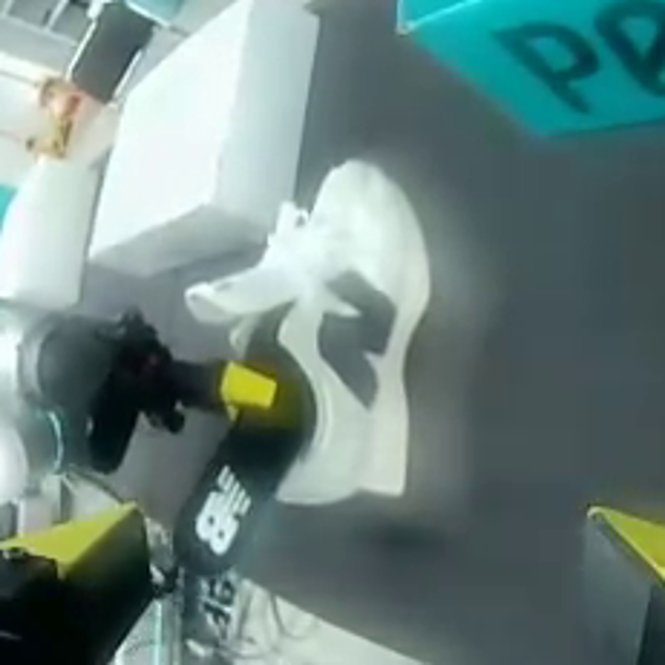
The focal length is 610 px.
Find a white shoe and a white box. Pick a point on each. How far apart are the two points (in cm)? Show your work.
White shoe: pixel (344, 269), depth ≈ 46.7 cm
White box: pixel (208, 133), depth ≈ 62.3 cm
Offset in the image plane ≈ 21.8 cm
Depth offset = 62.3 - 46.7 = 15.6 cm
Straight-line distance = √(offset in the image plane² + depth offset²) = √(21.8² + 15.6²) = 26.8 cm
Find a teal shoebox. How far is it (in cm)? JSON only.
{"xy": [580, 59], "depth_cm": 32.4}
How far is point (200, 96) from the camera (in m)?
0.669
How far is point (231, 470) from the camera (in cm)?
40.8
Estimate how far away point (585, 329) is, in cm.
38.6
